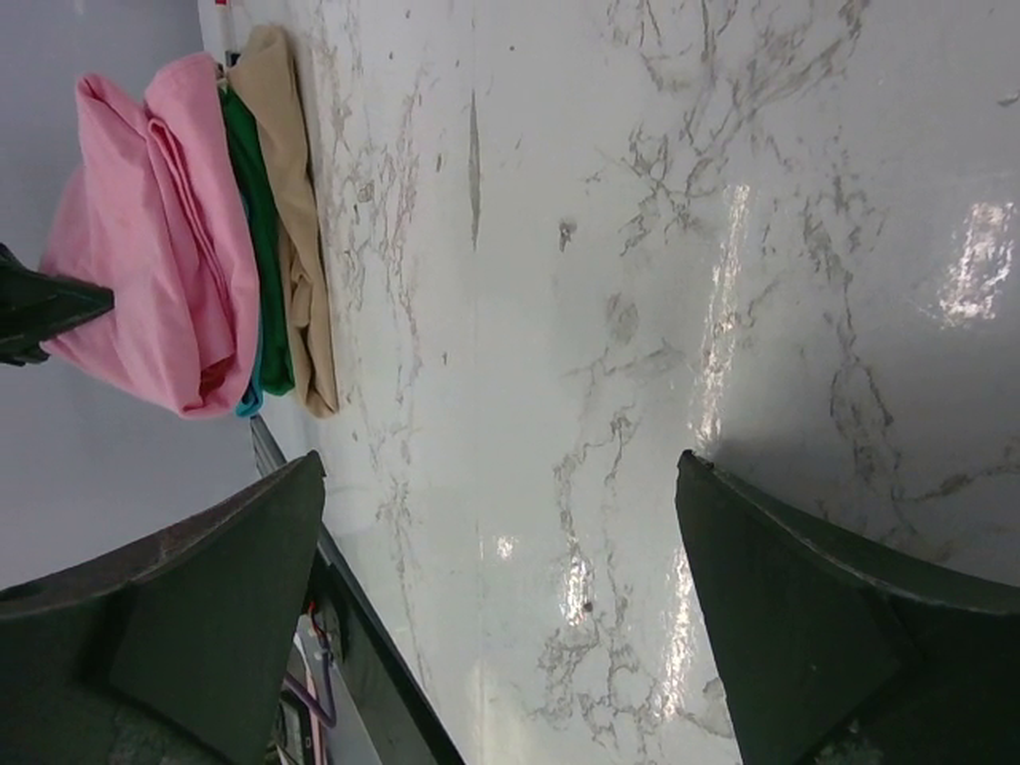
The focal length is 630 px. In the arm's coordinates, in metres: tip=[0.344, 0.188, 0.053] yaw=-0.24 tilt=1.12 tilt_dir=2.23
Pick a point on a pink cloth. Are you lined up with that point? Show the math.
Pink cloth: at (150, 227)
Going straight down, the gripper lands at: (633, 437)
Offset right in the image ≈ -0.325 m
Offset up in the image ≈ 0.052 m
Image right, in the arm's axes = (cos(yaw), sin(yaw)) = (cos(-0.24), sin(-0.24)) = (0.971, -0.238)
Image up, in the arm's axes = (-sin(yaw), cos(yaw)) = (0.238, 0.971)
Move = offset right × image right + offset up × image up = -0.325 × (0.971, -0.238) + 0.052 × (0.238, 0.971) = (-0.303, 0.128) m
Goal = tip + move = (0.344, 0.188) + (-0.303, 0.128) = (0.041, 0.316) m
Length of the move = √((-0.303)² + 0.128²) = 0.329 m
Lined up (within 0.02 m)? 0.329 ≥ 0.02, so no
